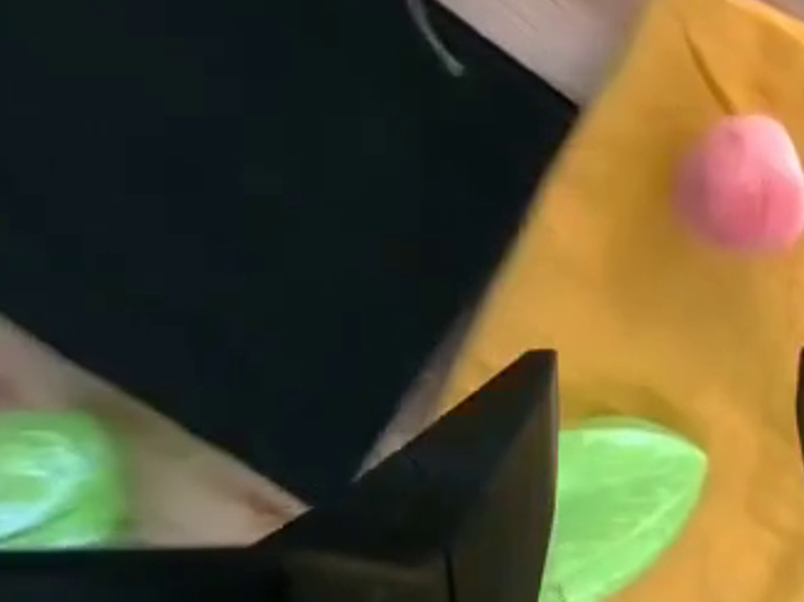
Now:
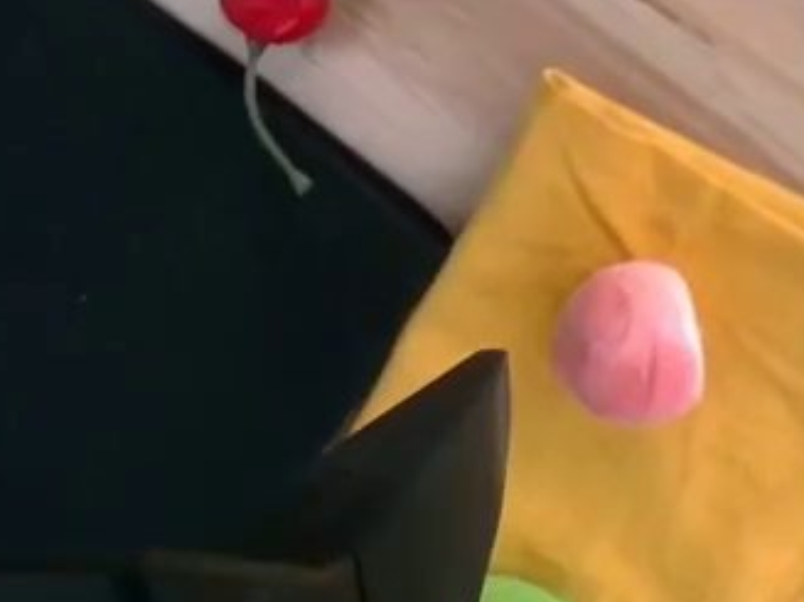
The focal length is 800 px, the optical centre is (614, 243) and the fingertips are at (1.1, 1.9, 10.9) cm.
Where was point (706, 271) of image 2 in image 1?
out of view
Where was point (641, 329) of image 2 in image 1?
[753, 164]
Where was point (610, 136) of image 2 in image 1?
[724, 6]
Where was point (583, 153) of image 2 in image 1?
[699, 25]
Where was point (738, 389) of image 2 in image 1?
out of view
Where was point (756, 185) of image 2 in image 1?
out of view
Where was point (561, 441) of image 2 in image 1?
[677, 285]
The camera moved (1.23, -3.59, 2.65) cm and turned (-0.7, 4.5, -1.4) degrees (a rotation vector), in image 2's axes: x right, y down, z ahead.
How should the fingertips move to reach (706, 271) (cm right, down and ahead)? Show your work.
Same point in image 1: out of view, so can't triangulate
Depth by eye: about 17.6 cm
Right of the camera = (x - centre x) * depth / focal length = (706 - 614) * 17.6 / 800 = 2.0 cm
Down from the camera = (y - centre y) * depth / focal length = (271 - 243) * 17.6 / 800 = 0.6 cm
From the fingertips = (right, down, depth) - fingertips = (2.0, 0.6, 17.6) - (1.1, 1.9, 10.9) = (0.9, -1.3, 6.7) cm
Is that point where the fingertips would close? no
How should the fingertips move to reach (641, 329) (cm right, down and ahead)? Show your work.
Same point in image 1: (753, 164)
Lens distortion: small
Corrected for the turn = (753, 164) rotated by (0.7, -4.5, 1.4) degrees = (691, 158)
Disparity in y = 158 - 329 = -171 px
Pixels from centre = 158 - 243 = -85 px
Depth = (focal length * move down - pixels from centre * move ahead) / disparity = (800 * (-3.59) - (-85) * 2.65) / (-171) = (-2872 - (-225.25)) / (-171) = -2646.75 / (-171) = 15.5 cm
Right of the camera = (x - centre x) * depth / focal length = (641 - 614) * 15.5 / 800 = 0.5 cm
Down from the camera = (y - centre y) * depth / focal length = (329 - 243) * 15.5 / 800 = 1.7 cm
From the fingertips = (right, down, depth) - fingertips = (0.5, 1.7, 15.5) - (1.1, 1.9, 10.9) = (-0.6, -0.2, 4.6) cm
Is that point where the fingertips would close? no
